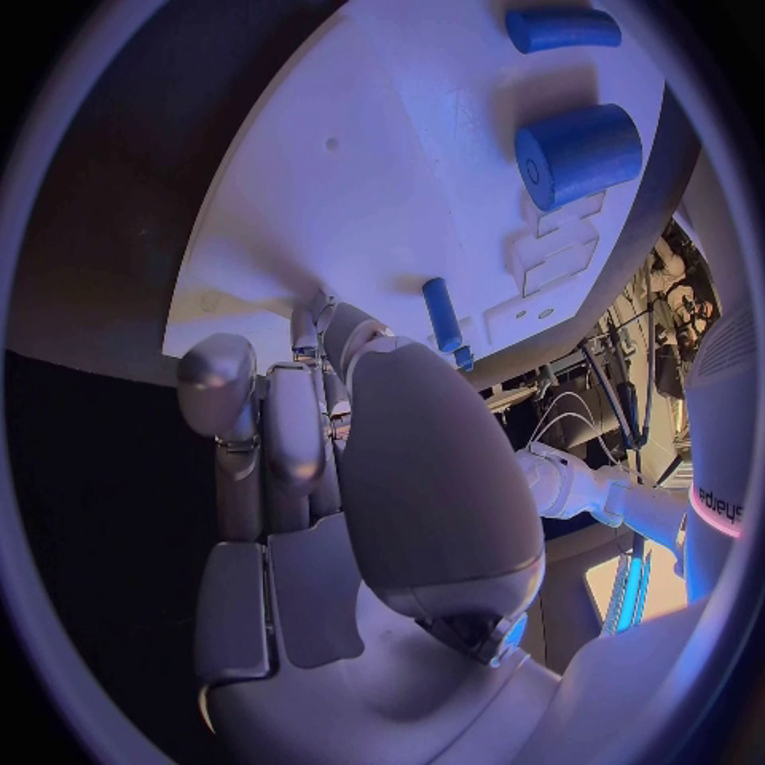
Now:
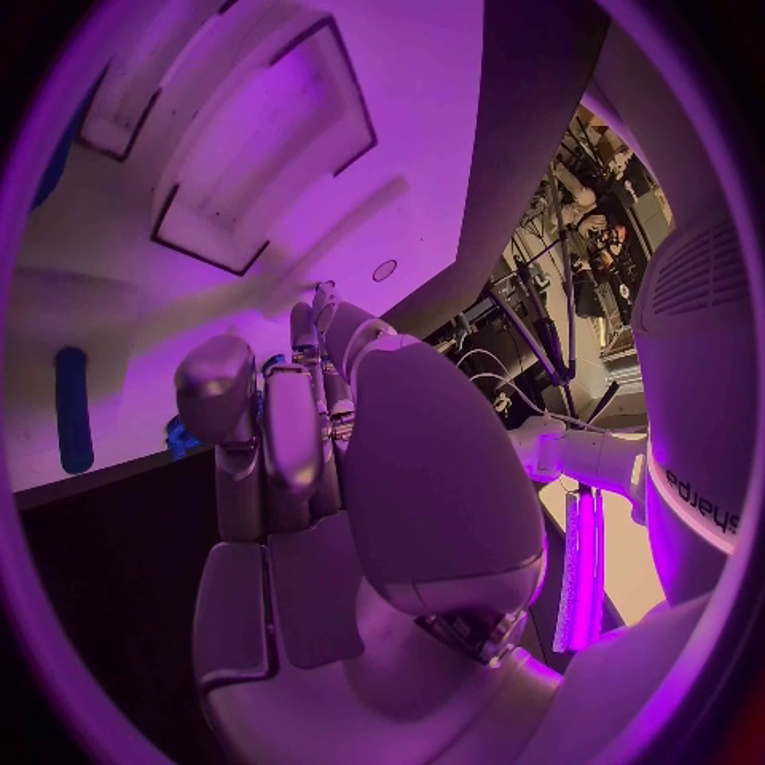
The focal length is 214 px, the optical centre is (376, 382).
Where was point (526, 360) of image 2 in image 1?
[607, 423]
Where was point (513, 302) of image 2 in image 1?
[600, 362]
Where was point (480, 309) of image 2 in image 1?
[565, 364]
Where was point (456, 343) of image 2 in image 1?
[538, 391]
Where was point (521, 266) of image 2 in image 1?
[612, 329]
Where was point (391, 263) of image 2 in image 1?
[548, 311]
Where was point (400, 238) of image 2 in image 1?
[559, 298]
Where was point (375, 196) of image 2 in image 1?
[562, 277]
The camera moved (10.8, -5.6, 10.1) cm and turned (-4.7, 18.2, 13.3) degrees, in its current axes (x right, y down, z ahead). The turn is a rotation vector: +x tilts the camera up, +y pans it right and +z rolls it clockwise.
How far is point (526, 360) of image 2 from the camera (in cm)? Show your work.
Same point in image 1: (607, 423)
Lens distortion: too large to triangulate
Depth: about 127.2 cm
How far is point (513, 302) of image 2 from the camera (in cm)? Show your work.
Same point in image 1: (600, 362)
Lens distortion: too large to triangulate
Depth: about 127.6 cm
